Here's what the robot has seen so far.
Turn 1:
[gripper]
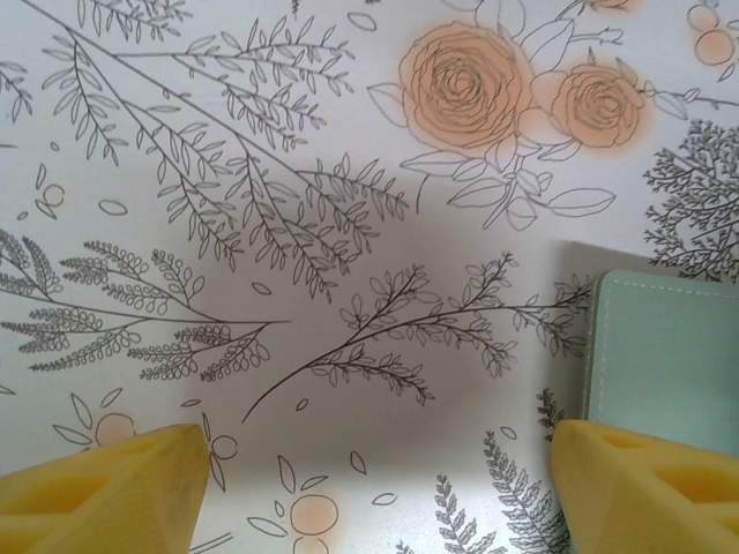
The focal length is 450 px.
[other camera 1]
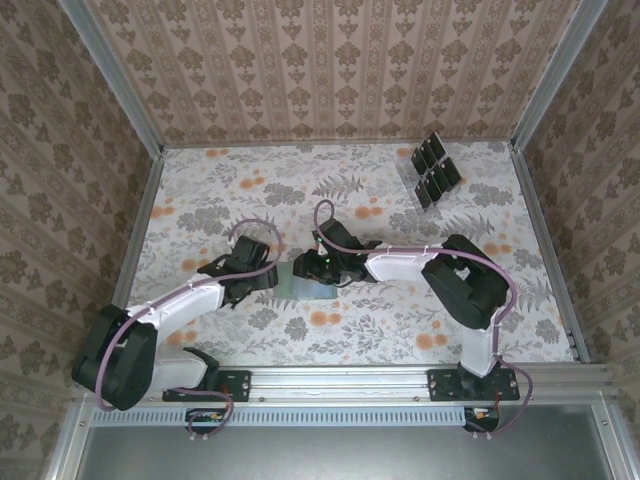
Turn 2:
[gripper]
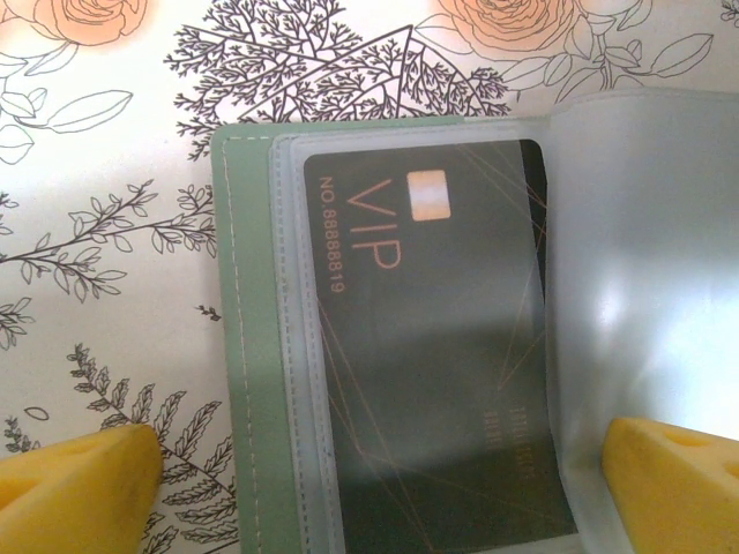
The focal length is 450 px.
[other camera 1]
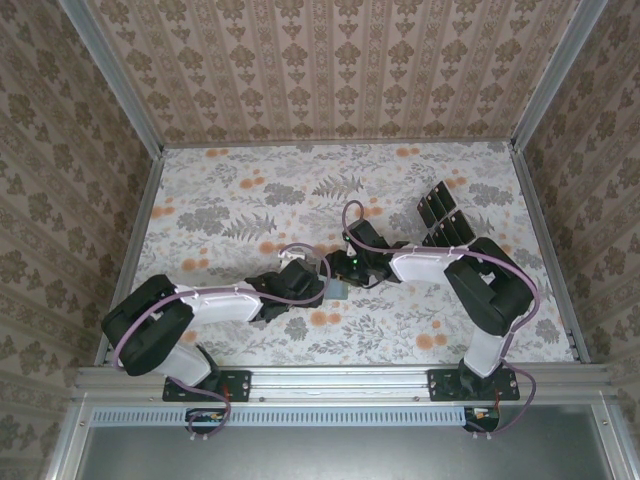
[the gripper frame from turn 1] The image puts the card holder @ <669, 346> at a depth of 12.0 centimeters.
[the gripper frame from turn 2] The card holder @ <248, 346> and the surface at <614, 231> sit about 8.1 centimeters from each other.
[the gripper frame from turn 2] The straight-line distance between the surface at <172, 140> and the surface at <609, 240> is 10.2 centimeters.
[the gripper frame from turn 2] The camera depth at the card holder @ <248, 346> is 9.2 centimeters.
